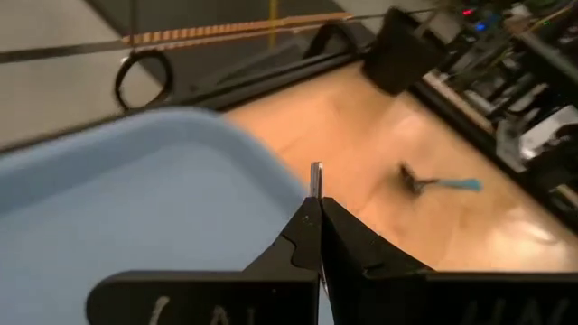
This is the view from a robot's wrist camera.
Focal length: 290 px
| camera range to the surface at column 76, row 51 | 140.8 cm. |
| Euclidean distance the surface at column 34, row 166 to the surface at column 58, row 223 | 3.4 cm. |
| the surface at column 34, row 166 depth from viewpoint | 15.7 cm. |
| camera depth of the surface at column 80, row 260 | 15.8 cm. |
